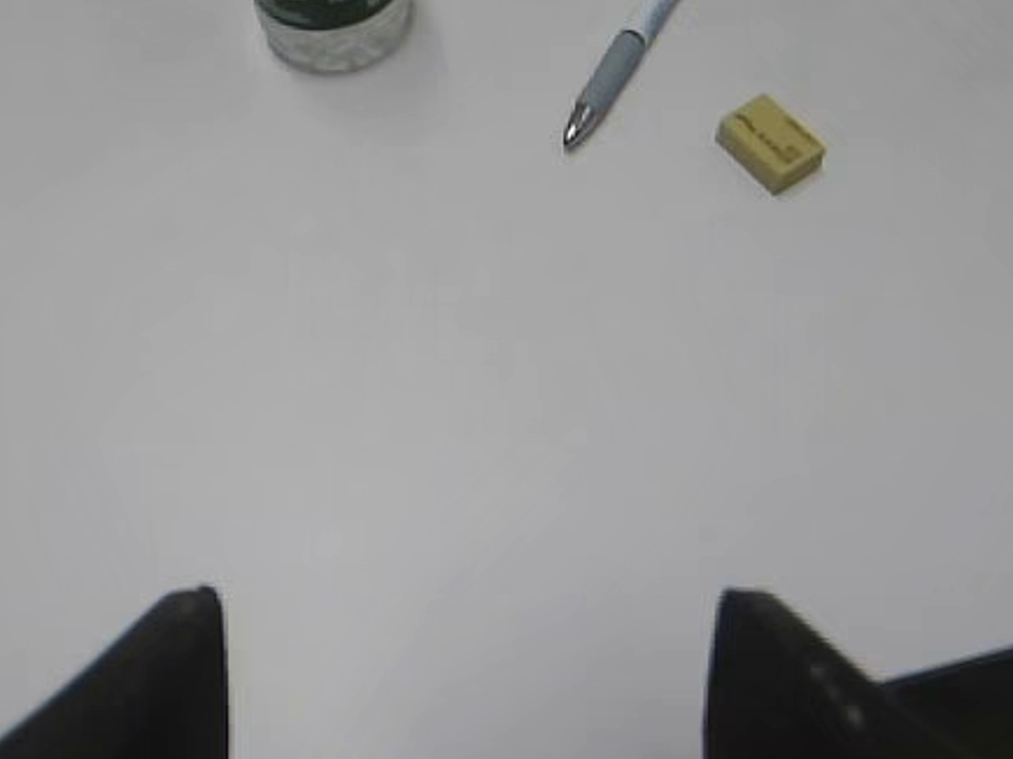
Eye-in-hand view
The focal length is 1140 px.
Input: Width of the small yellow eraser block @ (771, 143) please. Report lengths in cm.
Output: 3.5 centimetres
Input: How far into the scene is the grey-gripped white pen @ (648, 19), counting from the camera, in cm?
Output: 43.2 centimetres
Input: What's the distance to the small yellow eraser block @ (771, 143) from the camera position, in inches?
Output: 15.8 inches
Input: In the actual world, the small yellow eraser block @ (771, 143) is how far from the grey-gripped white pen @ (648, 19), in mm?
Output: 72 millimetres
